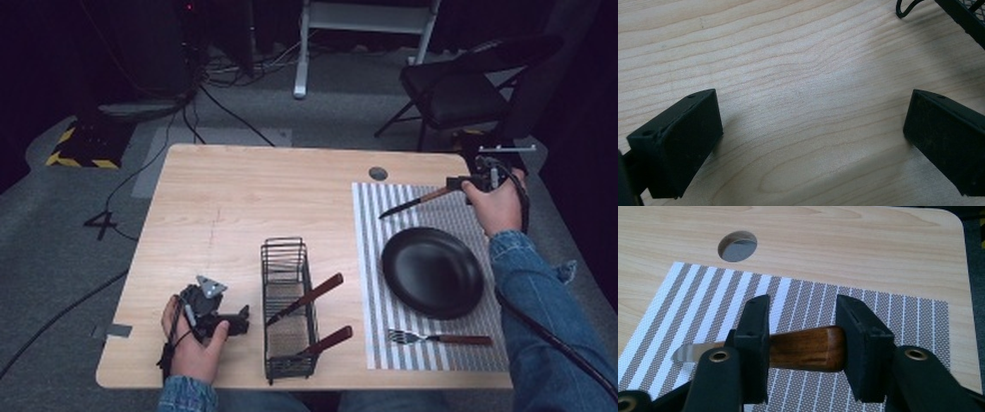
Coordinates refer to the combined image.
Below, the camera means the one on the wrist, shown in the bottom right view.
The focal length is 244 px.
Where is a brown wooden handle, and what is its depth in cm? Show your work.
Pixel: (805, 349)
Edge pixels: (808, 329), (808, 369)
Size in pixels = 369 - 329 = 40 px
Actual size ≈ 1.6 cm
Depth = focal length × actual size / size in pixels = 244 × 1.6 / 40 = 9.8 cm
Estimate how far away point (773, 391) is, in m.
0.211
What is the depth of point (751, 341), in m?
0.072
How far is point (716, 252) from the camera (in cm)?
29.9
